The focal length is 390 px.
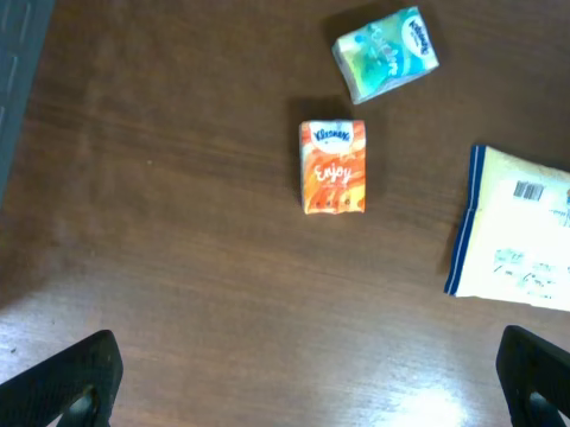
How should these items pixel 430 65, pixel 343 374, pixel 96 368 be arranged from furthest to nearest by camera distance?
pixel 343 374, pixel 430 65, pixel 96 368

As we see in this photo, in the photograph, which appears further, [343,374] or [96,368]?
[343,374]

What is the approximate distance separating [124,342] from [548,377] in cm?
34.0

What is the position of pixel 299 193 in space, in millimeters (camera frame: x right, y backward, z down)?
(14, -338, -17)

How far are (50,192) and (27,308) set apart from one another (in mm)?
100

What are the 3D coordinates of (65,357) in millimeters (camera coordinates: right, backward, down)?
(-44, -80, 29)

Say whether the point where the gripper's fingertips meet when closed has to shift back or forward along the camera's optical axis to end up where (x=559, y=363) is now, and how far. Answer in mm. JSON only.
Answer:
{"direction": "back", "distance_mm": 26}

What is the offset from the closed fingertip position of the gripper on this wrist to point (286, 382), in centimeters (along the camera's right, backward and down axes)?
(-0.4, -25.7, 12.1)

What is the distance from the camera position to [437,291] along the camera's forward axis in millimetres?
351

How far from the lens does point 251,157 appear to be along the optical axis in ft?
1.10

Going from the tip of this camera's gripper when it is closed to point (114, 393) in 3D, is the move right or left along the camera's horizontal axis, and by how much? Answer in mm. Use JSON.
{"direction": "left", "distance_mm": 48}

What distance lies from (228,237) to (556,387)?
287 mm

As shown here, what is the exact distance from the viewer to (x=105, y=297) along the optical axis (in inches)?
13.34

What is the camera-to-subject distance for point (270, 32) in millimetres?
327

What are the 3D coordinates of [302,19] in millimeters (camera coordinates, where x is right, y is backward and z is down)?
(15, -327, -166)

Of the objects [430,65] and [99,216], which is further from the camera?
[99,216]

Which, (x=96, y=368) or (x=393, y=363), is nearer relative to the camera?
(x=96, y=368)

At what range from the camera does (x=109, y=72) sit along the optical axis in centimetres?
32.5

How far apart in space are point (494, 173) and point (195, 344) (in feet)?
1.02

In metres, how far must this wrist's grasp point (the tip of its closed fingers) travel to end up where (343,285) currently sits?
0.26

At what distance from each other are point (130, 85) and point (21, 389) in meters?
0.30

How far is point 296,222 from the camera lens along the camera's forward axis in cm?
34.0

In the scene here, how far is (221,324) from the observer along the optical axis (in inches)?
13.58

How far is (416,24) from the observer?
30.1 centimetres

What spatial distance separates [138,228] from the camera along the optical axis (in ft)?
1.10

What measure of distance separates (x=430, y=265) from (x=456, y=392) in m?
0.13

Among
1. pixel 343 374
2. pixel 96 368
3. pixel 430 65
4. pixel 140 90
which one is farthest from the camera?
pixel 343 374
